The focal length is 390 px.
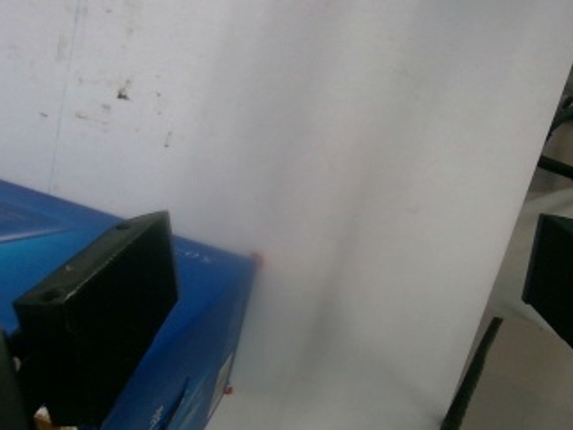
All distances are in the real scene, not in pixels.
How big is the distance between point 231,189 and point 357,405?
0.535 ft

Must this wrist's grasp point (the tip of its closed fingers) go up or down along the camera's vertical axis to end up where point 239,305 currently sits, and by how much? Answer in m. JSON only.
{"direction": "down", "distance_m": 0.046}

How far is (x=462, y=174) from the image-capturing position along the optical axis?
223 millimetres

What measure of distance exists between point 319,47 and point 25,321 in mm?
211

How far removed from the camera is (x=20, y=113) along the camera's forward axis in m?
0.269

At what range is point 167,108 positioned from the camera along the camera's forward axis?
25.0 centimetres

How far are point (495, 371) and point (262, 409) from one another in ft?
2.645

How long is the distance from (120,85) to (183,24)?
0.056 meters

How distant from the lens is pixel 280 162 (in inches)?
9.50

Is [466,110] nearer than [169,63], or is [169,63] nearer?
[466,110]

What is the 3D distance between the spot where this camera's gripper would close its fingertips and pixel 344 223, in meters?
0.128

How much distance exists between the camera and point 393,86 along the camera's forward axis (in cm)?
22.4

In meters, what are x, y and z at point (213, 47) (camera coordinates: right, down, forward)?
(-0.044, -0.102, 0.240)

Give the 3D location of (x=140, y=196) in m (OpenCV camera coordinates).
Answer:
(-0.095, -0.012, 0.261)

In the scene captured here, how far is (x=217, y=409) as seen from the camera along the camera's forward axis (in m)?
0.268

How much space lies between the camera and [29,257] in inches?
6.74

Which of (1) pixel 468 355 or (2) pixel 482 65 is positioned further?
(1) pixel 468 355

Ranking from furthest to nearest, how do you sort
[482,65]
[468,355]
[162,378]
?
1. [468,355]
2. [482,65]
3. [162,378]

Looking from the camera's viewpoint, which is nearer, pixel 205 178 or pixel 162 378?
pixel 162 378

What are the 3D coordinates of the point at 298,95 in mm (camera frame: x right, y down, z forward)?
(7, -72, 235)

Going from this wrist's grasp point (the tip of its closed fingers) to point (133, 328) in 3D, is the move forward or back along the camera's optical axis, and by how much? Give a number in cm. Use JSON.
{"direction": "back", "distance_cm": 2.8}

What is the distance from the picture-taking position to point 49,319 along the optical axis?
0.064 m

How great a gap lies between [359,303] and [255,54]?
0.166 m

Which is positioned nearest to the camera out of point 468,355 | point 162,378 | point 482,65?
point 162,378

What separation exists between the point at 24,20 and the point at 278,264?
0.227 metres

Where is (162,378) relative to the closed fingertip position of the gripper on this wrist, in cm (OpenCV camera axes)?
(-5.9, 4.8, 2.1)

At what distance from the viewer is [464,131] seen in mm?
220
